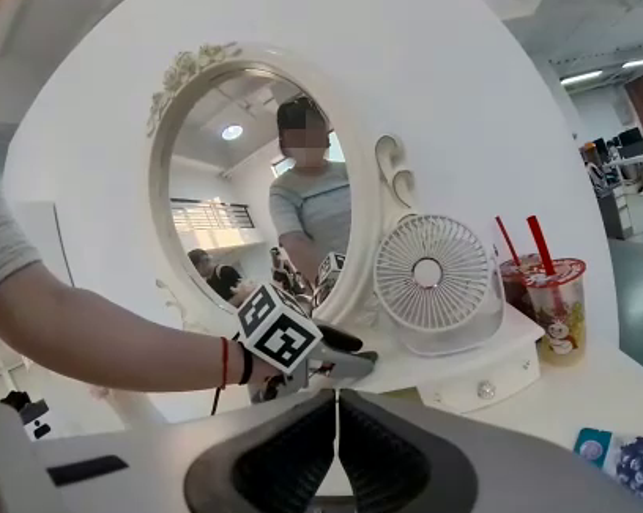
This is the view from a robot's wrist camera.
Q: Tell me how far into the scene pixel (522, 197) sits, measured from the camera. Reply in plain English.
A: The camera is 32.6 cm from pixel (522, 197).
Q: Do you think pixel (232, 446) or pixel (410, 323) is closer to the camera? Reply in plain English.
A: It's pixel (232, 446).
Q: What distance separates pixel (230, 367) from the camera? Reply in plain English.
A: Approximately 25.4 cm.
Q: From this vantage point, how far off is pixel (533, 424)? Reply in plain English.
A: It's 17.8 cm away.
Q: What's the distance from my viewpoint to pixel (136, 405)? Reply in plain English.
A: Approximately 30.1 cm.
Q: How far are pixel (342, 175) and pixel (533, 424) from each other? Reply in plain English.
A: Around 45.9 cm, point to point.
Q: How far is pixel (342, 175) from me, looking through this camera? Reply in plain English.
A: About 40.9 cm from the camera.
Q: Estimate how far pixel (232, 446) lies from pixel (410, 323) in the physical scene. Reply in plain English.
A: approx 28.1 cm
